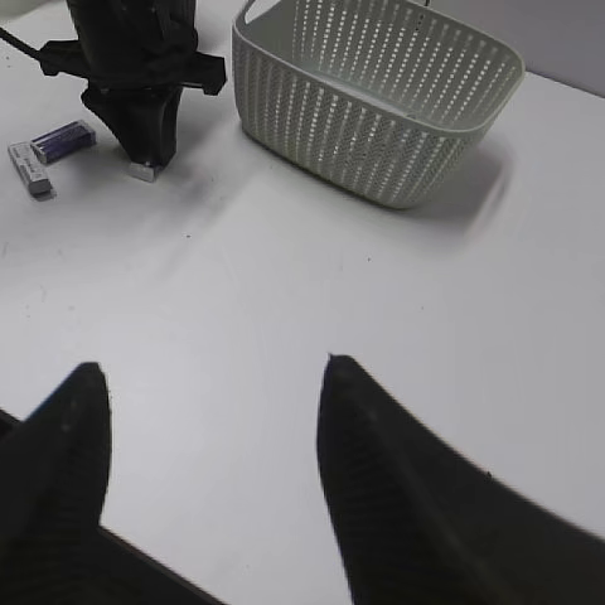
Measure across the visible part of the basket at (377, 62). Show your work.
Real size ≈ 19.7 cm
Edges: (235, 26), (477, 140)
Size in the image = sqrt((477 - 235)^2 + (140 - 26)^2) = 268 px
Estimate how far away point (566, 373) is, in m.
0.40
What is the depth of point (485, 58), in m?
0.50
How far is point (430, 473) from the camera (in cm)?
8.0
